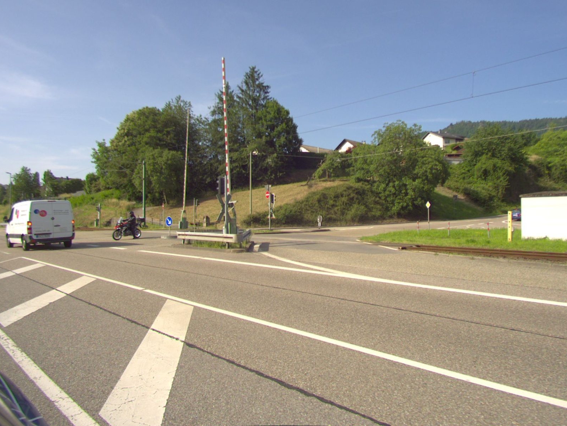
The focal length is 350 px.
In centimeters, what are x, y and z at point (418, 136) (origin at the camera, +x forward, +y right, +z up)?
(5353, 2061, 1134)

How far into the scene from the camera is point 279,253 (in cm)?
1279

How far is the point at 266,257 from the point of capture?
11604mm

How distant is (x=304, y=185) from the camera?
2065 inches

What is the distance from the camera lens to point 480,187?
6632 centimetres

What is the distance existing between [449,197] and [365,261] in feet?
212

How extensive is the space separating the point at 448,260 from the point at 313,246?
5.95 m

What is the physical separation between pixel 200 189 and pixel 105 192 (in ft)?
78.6

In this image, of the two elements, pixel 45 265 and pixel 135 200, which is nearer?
pixel 45 265

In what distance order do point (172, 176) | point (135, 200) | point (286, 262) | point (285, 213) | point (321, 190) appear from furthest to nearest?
point (135, 200) → point (172, 176) → point (321, 190) → point (285, 213) → point (286, 262)

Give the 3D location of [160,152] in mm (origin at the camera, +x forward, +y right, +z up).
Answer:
(53315, -18454, 8820)

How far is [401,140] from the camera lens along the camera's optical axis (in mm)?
52406

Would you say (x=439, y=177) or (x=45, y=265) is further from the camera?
(x=439, y=177)

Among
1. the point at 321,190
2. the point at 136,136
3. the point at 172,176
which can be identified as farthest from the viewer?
the point at 136,136

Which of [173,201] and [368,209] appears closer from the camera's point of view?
[368,209]

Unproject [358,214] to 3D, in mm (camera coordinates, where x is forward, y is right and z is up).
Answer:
(46433, 9913, -155)

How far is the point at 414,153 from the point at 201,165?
3539 cm

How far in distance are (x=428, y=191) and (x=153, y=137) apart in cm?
4310

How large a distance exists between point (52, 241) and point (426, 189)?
4677 cm

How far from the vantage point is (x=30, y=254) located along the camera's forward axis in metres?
14.5

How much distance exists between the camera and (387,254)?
12.1m

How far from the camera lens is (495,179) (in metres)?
68.7

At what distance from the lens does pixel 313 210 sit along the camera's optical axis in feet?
146
